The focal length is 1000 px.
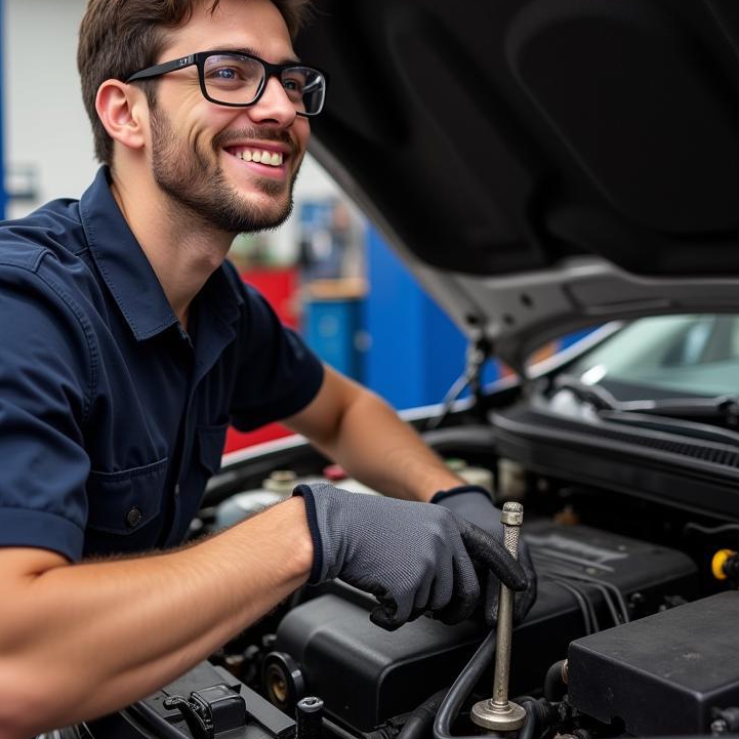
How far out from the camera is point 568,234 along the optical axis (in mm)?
2002

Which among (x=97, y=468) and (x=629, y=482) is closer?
(x=97, y=468)

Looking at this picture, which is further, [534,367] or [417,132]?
[534,367]

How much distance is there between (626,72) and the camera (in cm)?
151

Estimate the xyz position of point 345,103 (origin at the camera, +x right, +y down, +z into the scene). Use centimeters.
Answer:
(-5, -51, 191)

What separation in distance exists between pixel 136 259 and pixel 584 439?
0.88 metres

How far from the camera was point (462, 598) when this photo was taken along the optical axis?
1333 mm

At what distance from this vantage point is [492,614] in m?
1.37

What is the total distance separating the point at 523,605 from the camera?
138 centimetres

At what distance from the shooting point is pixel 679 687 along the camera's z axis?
1.07 meters

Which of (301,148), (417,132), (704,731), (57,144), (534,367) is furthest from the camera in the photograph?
(57,144)

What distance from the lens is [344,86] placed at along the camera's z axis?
1.87m

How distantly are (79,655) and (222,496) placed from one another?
110 cm

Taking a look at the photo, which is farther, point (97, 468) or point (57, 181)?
point (57, 181)

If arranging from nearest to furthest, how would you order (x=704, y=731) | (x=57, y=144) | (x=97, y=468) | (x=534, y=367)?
(x=704, y=731) < (x=97, y=468) < (x=534, y=367) < (x=57, y=144)

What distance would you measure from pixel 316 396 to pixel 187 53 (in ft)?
2.42

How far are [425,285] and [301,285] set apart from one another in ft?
20.6

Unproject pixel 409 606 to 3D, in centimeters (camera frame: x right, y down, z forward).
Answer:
(5, 30, 128)

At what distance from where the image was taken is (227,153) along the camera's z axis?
58.1 inches

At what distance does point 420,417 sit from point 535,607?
1.03 meters

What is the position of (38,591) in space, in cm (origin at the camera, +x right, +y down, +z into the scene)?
(-32, 21, 100)

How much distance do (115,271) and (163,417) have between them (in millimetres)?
227

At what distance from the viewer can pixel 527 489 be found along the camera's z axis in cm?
208
